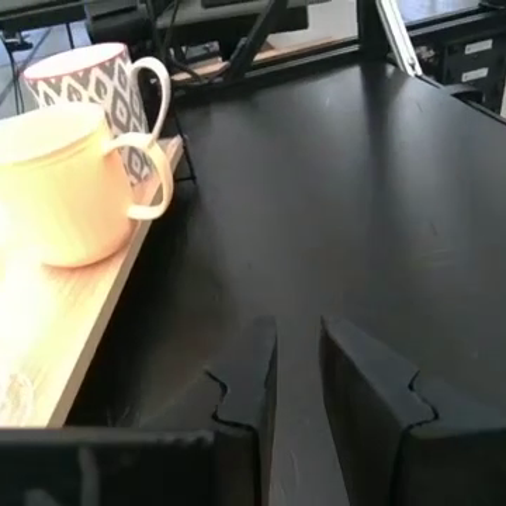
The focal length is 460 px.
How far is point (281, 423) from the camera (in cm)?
24.6
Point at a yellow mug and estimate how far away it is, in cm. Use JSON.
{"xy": [45, 159], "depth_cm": 25.9}
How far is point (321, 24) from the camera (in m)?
0.903
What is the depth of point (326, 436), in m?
0.236
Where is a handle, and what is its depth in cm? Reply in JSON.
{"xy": [142, 141], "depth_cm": 27.6}
